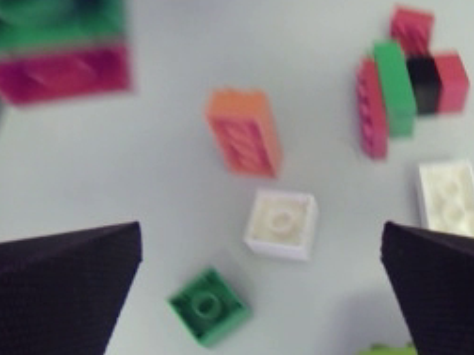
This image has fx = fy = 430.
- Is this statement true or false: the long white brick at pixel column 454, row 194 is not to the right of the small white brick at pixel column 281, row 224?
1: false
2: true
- 1
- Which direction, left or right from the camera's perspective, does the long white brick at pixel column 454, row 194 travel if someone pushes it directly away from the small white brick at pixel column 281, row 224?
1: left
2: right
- 2
